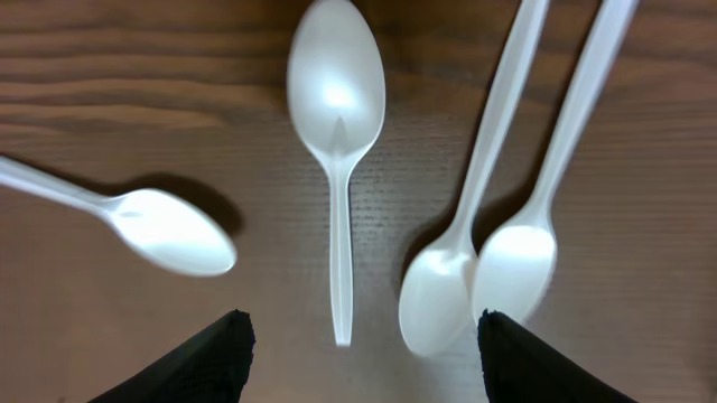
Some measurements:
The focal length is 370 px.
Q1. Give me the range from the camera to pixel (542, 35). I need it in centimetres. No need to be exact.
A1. 14

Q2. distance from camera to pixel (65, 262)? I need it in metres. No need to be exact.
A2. 0.19

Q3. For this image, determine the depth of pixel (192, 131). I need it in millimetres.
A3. 159

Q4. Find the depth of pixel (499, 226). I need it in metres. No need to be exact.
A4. 0.17

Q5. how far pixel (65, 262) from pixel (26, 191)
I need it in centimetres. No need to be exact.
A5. 4

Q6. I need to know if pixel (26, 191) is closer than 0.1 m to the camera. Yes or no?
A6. No.

